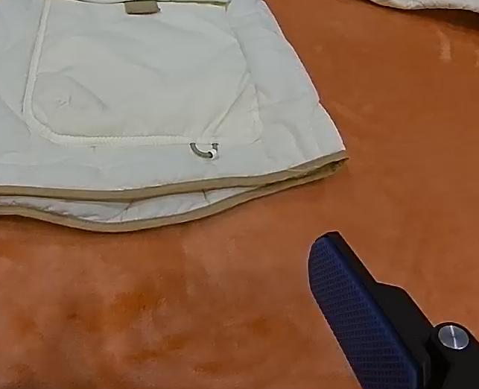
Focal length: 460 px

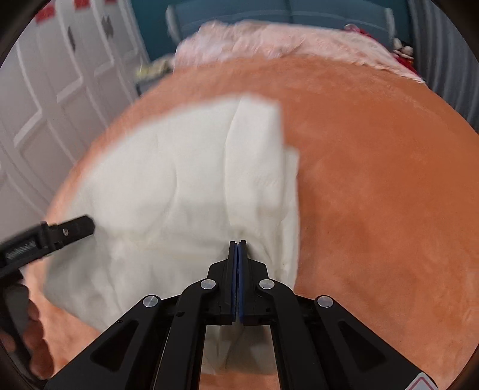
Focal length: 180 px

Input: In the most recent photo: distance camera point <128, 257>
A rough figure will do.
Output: 16 cm
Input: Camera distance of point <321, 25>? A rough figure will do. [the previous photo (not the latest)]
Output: 48 cm
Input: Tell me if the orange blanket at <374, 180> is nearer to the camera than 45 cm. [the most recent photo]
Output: yes
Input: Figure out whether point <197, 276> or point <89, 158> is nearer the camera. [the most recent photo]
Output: point <197, 276>
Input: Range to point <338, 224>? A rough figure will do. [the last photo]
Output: 18 cm
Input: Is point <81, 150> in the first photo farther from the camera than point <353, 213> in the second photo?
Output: yes
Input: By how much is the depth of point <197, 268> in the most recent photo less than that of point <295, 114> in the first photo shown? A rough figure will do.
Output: 22 cm
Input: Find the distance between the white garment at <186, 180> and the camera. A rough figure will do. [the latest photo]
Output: 18 cm
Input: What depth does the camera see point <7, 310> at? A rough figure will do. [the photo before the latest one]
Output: 24 cm
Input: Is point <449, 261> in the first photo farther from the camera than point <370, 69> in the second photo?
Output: no
